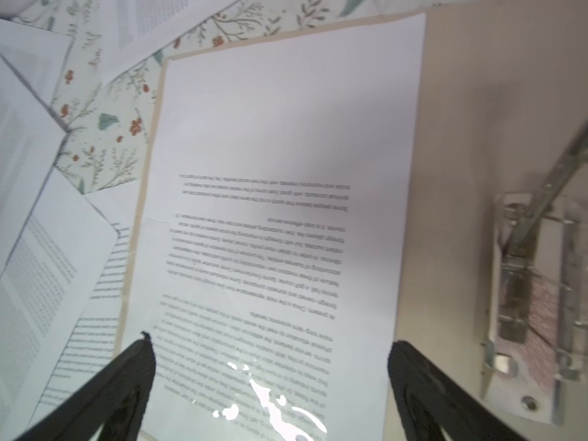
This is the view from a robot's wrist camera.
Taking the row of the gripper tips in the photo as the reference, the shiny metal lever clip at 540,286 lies above it.
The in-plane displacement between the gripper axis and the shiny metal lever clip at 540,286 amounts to 131 mm right and 5 mm up.
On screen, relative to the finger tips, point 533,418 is lower.
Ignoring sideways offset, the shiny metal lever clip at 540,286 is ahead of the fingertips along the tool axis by 29 mm.
